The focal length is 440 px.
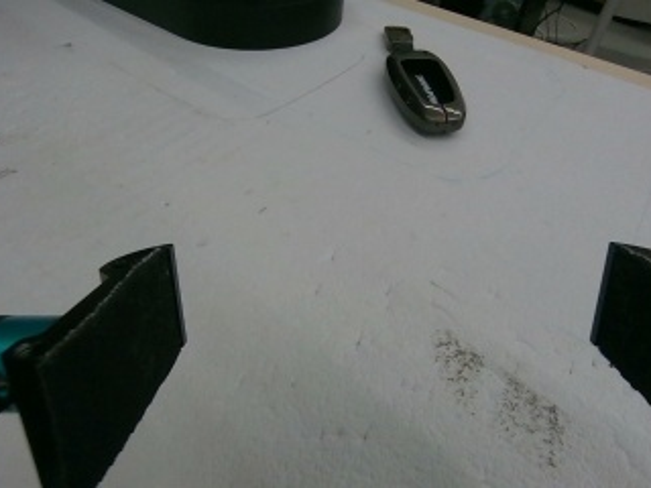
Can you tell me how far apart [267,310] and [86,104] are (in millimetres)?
184

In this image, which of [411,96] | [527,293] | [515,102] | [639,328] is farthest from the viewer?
[515,102]

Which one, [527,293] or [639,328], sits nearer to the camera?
[639,328]

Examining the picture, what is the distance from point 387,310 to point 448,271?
0.035m

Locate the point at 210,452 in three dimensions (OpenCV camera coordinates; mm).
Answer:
(-35, 63, 135)

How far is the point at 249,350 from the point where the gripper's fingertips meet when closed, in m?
0.068

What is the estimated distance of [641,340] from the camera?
79 mm

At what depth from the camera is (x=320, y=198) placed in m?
0.216

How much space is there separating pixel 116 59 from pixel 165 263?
276 millimetres

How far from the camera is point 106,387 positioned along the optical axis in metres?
0.067

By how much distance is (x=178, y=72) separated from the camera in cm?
29.5

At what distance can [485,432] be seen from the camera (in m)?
0.142

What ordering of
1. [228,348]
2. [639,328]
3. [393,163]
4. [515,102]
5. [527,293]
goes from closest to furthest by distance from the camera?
[639,328]
[228,348]
[527,293]
[393,163]
[515,102]

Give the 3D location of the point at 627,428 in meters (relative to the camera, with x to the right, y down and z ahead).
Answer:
(0.101, 0.062, 0.144)

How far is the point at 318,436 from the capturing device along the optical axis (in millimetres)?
139

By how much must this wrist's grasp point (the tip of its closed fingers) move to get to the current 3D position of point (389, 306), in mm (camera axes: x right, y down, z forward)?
(13, 18, 62)

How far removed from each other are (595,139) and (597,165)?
2.9cm

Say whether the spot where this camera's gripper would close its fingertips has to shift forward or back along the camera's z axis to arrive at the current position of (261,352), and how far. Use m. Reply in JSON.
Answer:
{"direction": "forward", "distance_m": 0.046}

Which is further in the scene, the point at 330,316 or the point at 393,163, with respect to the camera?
the point at 393,163

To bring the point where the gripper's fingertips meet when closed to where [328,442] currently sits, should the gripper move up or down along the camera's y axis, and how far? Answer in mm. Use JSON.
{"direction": "down", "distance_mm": 55}

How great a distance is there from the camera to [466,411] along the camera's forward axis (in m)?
0.146

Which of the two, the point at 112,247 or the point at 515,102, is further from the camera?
the point at 515,102

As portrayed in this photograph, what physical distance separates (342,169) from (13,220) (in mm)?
152

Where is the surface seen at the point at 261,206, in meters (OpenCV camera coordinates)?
(-0.030, -0.018, 0.209)

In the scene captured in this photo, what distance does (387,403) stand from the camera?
0.147 m

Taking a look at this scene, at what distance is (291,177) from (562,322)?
0.139m

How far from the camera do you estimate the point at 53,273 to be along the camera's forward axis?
17.7cm
